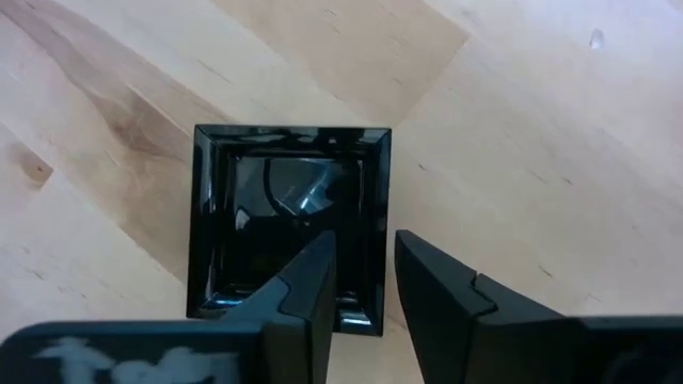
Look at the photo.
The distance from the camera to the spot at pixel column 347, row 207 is 12 cm.
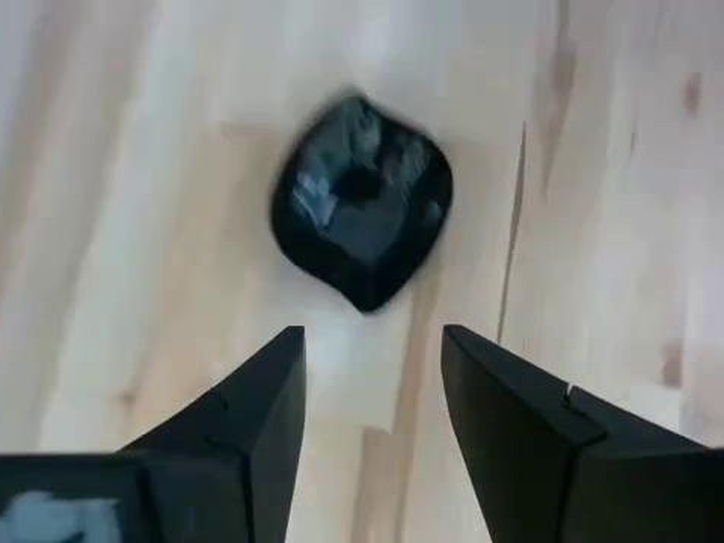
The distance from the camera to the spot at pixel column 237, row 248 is 26 cm.
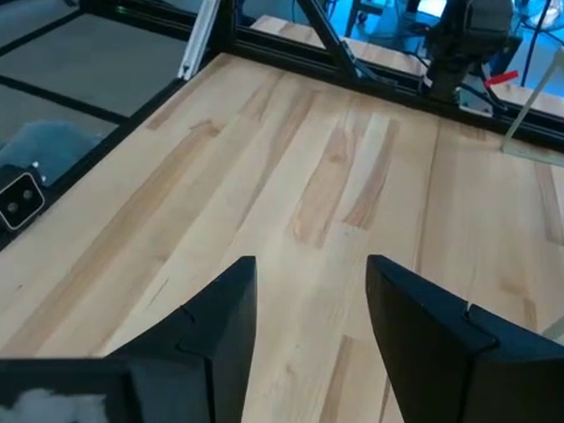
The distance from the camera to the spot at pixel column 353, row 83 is 62 cm.
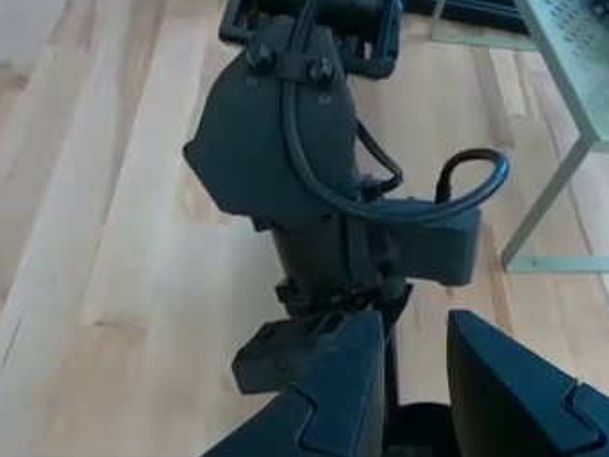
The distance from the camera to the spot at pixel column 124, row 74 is 54 cm.
